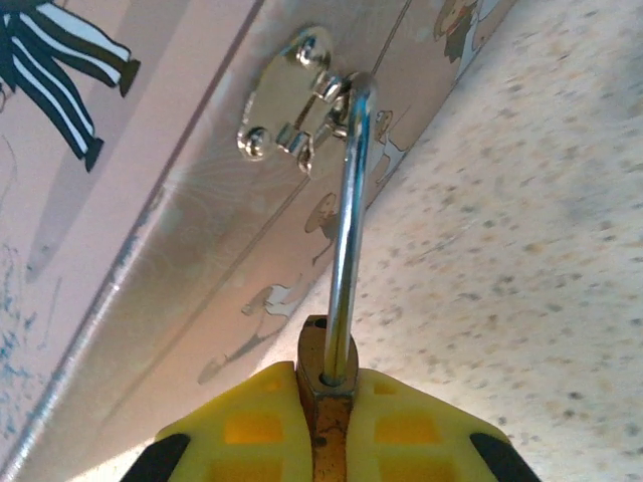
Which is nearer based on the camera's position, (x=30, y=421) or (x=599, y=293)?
(x=30, y=421)

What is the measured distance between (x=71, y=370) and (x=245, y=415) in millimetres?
34

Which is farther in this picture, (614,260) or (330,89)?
(614,260)

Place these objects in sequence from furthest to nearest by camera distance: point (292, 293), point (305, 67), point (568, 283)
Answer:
point (292, 293) > point (568, 283) > point (305, 67)

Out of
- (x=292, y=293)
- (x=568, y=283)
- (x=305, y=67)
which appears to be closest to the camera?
(x=305, y=67)

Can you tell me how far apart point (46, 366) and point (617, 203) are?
0.460ft

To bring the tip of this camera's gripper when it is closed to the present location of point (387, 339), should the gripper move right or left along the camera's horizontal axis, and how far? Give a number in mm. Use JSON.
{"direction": "right", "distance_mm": 20}

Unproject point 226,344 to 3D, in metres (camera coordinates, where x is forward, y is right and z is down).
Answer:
(0.119, -0.029, 0.030)

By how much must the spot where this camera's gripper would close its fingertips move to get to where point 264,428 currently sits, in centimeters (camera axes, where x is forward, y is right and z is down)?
(-2.6, -1.1, -0.3)

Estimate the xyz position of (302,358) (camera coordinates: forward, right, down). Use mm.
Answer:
(82, -4, 24)

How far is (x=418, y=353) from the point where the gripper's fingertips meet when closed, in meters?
0.045

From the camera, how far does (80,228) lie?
0.068 meters

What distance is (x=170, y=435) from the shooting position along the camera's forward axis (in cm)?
6.3

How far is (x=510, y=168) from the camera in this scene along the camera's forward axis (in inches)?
4.59

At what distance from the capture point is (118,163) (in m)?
0.064

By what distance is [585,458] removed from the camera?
107mm

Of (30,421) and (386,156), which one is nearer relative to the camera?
(30,421)

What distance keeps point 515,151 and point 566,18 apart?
39mm

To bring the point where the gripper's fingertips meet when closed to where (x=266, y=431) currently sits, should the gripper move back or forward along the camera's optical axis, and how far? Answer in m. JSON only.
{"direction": "back", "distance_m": 0.027}

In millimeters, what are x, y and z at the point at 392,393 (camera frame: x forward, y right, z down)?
(77, 14, 29)

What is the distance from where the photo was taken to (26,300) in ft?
0.246

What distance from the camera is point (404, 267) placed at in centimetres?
13.0

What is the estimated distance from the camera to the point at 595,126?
10.8 cm

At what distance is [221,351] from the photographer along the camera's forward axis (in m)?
0.120

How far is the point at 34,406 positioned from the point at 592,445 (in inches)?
5.35

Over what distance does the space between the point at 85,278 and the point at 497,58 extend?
12.4 cm
